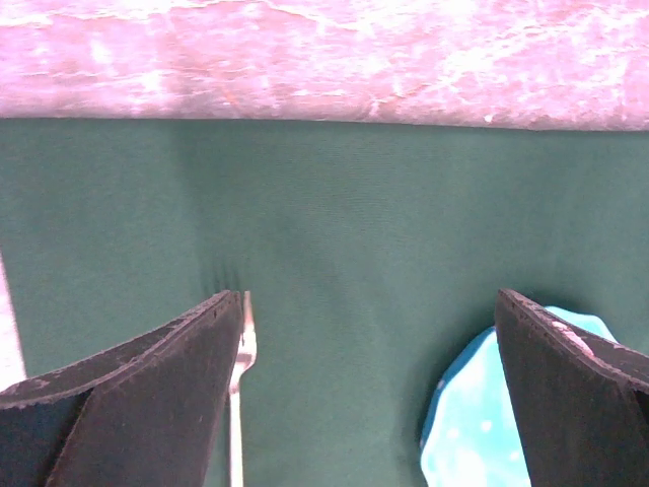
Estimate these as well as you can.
Is pixel column 292, row 468 nearer to the camera than pixel column 67, row 296, or the other way round?
It looks like pixel column 67, row 296 is nearer.
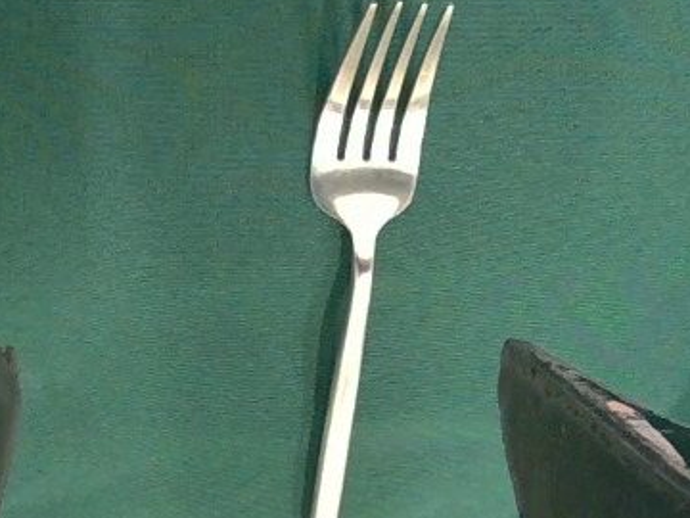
Is pixel column 652, row 355 nearer to the camera than pixel column 267, row 83, or the other way round?
It looks like pixel column 267, row 83 is nearer.
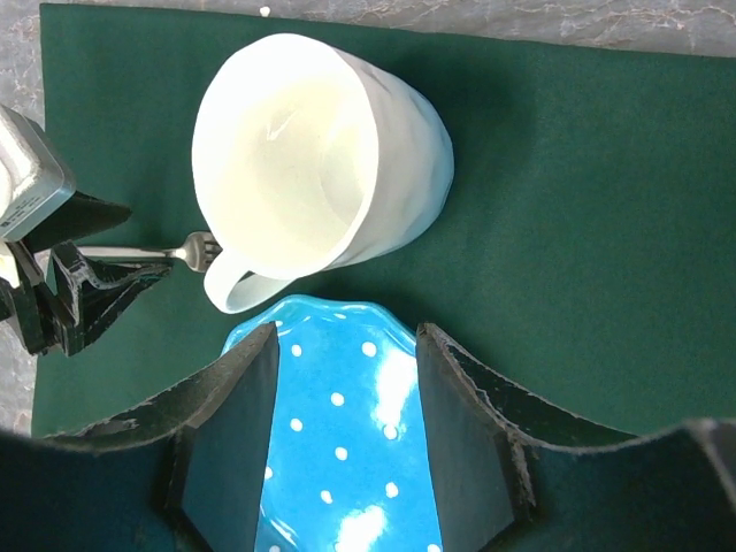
Is pixel column 430, row 306 nearer to the camera than pixel column 136, row 182, or the other way round?
It looks like pixel column 430, row 306 is nearer.
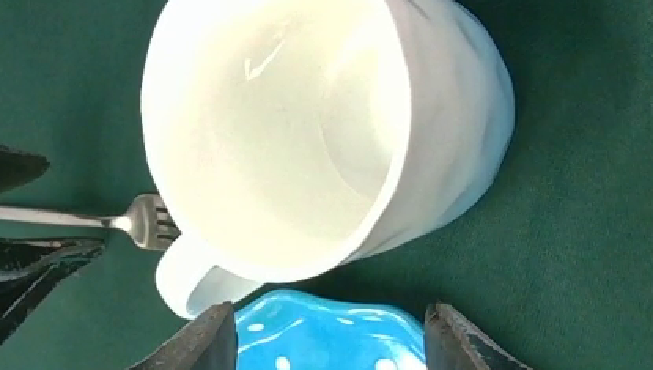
Is pixel column 82, row 35 nearer to the camera than pixel column 534, row 122, or the other way round?
It looks like pixel column 534, row 122 is nearer.
